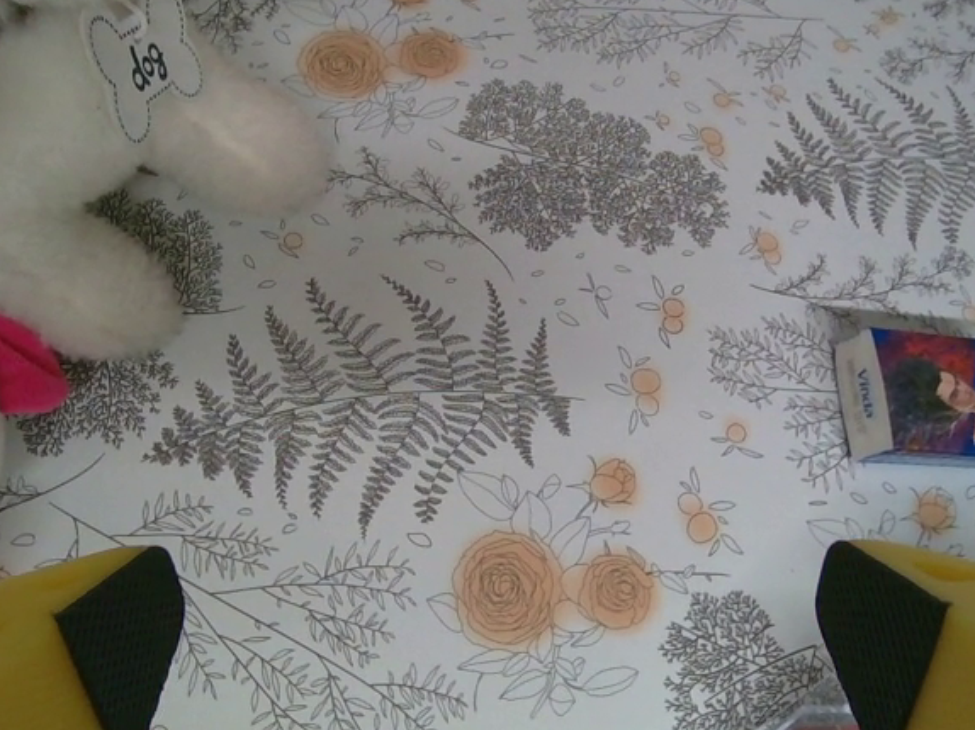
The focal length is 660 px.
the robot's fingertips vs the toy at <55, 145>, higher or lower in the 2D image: lower
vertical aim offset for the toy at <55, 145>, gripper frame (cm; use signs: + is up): 4.0
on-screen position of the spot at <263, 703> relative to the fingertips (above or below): below
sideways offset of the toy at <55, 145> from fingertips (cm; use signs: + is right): -12.0
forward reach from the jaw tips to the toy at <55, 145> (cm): 11.3
